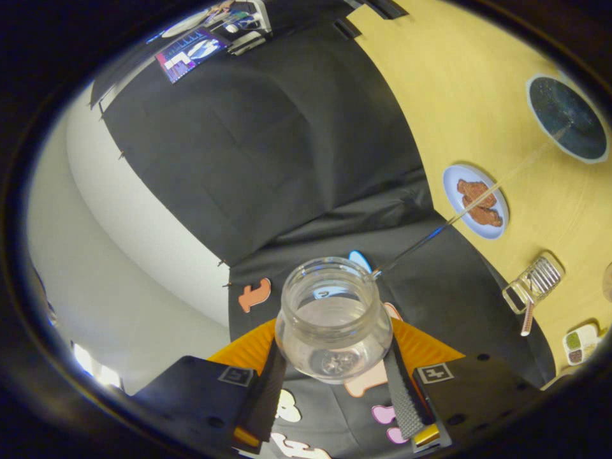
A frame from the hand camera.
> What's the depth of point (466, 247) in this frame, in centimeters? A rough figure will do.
Roughly 57 centimetres.
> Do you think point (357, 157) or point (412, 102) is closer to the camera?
Point (412, 102).
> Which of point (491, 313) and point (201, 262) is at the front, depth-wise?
Point (491, 313).
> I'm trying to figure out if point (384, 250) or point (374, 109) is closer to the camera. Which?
Point (374, 109).
